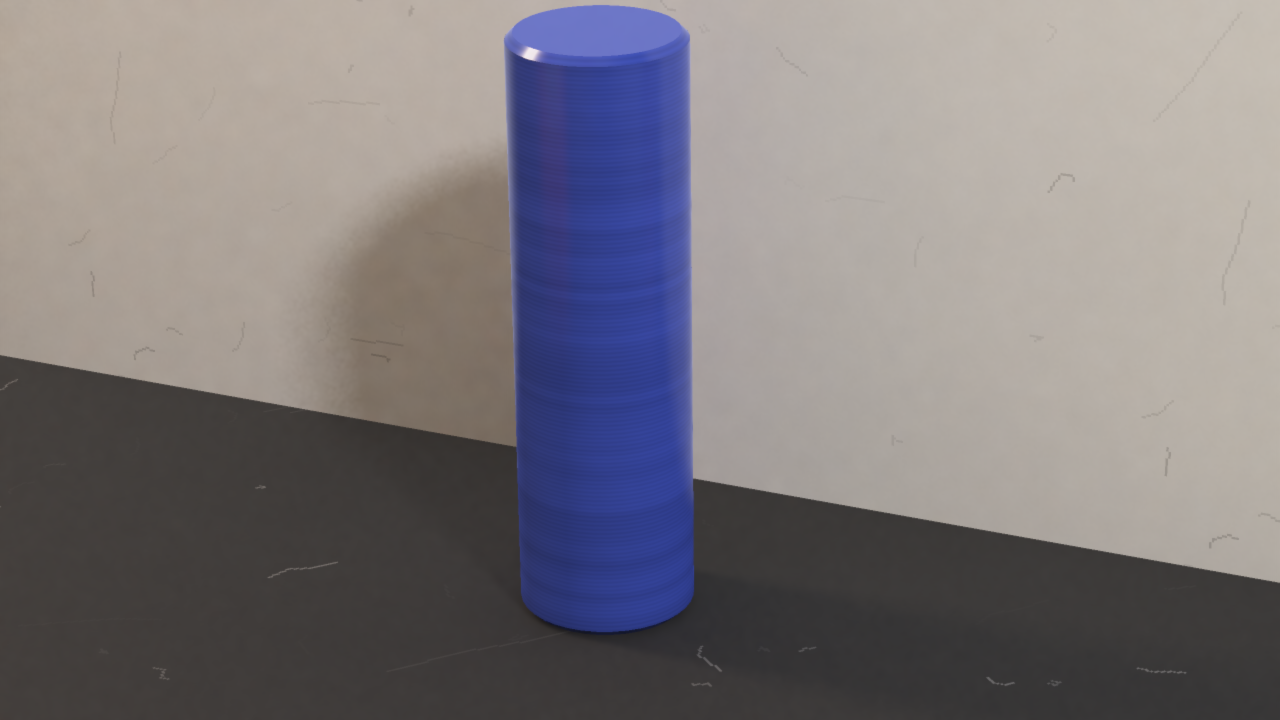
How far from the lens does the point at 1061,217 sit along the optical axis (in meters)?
0.454

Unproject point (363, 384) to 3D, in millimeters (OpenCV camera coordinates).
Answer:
(-46, 4, 517)

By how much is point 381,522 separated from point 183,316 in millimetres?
66

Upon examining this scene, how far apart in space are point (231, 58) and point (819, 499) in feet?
0.392

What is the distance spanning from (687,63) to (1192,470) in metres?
0.102

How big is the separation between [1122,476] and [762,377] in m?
0.059

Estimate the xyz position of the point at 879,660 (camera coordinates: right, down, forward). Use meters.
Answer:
(0.034, 0.043, 0.441)

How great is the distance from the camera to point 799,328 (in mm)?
479

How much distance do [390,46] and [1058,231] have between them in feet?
0.365

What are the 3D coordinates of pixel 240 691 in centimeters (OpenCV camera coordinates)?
(-5.6, 4.7, 43.5)

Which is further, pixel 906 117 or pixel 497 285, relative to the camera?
pixel 497 285

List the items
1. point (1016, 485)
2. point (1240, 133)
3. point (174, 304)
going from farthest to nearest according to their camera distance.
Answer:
1. point (174, 304)
2. point (1016, 485)
3. point (1240, 133)

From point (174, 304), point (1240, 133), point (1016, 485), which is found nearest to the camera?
point (1240, 133)

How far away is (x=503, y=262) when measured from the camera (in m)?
0.496

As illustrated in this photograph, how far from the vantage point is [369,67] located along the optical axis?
1.617 ft

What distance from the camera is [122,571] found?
0.470 metres

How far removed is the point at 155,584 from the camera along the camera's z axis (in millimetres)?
466

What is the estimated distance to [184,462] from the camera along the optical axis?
1.656ft

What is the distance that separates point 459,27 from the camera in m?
0.483

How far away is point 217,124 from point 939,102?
0.126m

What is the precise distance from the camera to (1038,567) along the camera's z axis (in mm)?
467

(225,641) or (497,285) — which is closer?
(225,641)
